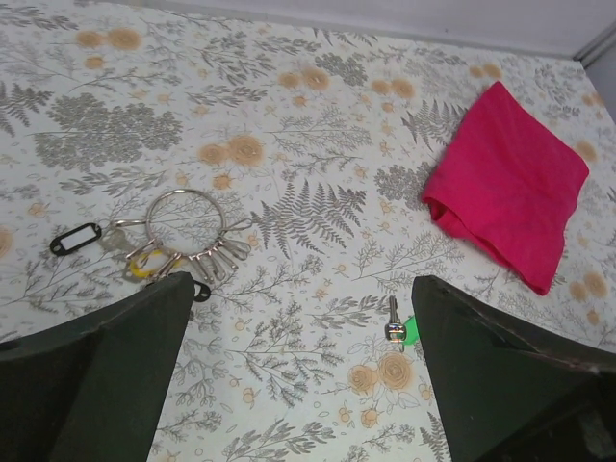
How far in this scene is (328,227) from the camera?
0.455 metres

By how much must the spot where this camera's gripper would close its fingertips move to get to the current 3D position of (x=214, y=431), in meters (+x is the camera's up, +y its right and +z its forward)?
(-0.160, -0.084, 0.190)

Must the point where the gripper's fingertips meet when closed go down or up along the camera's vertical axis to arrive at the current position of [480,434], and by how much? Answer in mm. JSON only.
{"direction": "down", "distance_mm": 32}

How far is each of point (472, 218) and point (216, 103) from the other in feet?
1.202

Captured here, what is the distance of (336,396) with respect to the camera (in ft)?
1.250

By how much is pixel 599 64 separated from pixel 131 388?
1032 mm

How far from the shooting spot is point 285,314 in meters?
0.399

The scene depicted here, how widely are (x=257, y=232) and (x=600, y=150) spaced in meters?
0.654

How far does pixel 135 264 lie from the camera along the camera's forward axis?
0.375 metres

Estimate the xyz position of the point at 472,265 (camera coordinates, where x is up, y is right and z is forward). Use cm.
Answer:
(-3.8, 21.3, 49.2)

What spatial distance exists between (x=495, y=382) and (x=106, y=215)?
39.8cm

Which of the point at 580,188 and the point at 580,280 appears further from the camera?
the point at 580,188

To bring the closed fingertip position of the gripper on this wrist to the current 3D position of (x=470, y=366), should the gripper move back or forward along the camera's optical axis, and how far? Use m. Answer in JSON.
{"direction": "back", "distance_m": 0.049}

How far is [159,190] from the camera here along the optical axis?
41.4 cm

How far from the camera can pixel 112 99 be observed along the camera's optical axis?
44.1 centimetres

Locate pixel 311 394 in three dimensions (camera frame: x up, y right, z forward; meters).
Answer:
(-0.159, 0.001, 0.375)

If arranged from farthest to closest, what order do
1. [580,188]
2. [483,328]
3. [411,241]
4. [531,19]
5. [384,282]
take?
[531,19]
[580,188]
[411,241]
[384,282]
[483,328]

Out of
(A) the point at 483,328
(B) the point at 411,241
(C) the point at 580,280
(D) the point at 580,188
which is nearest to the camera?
(A) the point at 483,328

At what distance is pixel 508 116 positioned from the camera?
59.9 centimetres

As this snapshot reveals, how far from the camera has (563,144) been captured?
2.030ft

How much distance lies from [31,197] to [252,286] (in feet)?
0.788

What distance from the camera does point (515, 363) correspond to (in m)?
0.078

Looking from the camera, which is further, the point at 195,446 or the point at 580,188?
the point at 580,188

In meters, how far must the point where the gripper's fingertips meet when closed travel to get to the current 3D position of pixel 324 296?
0.275

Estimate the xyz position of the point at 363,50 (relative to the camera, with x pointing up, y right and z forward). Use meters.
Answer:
(0.299, 0.085, 0.599)

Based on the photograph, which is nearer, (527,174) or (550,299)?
(550,299)
